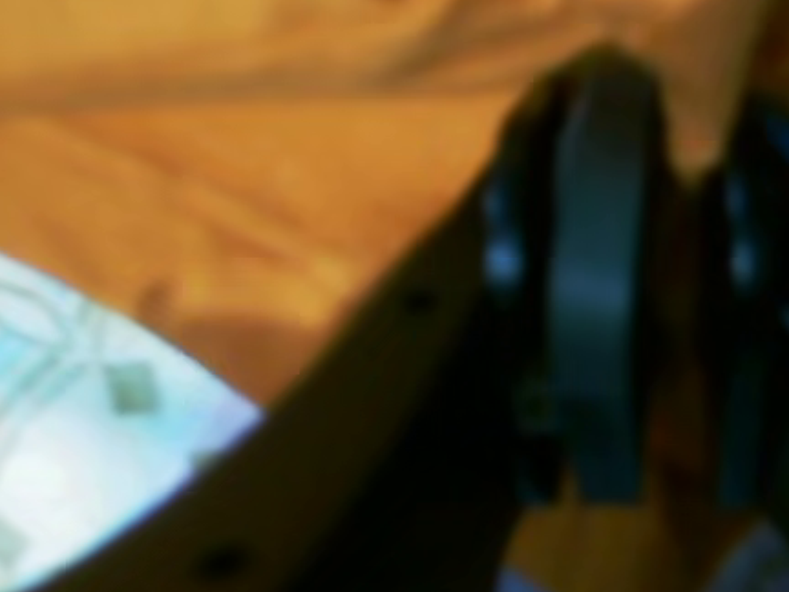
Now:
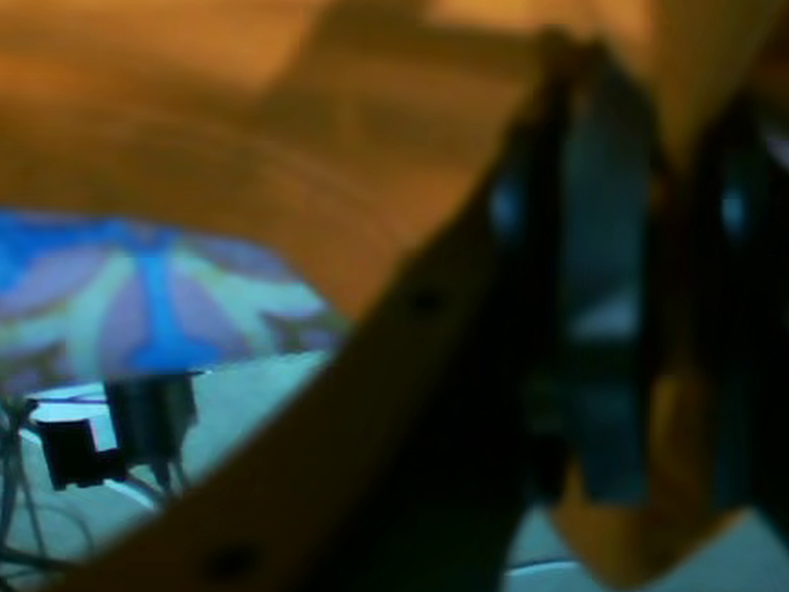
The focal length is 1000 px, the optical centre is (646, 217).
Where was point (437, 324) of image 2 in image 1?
on the gripper
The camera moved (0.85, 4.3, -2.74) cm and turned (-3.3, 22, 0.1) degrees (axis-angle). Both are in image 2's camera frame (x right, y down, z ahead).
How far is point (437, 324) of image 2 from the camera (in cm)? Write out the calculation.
Same point in image 1: it moves with the camera, so can't triangulate
Estimated depth ≈ 8.2 cm
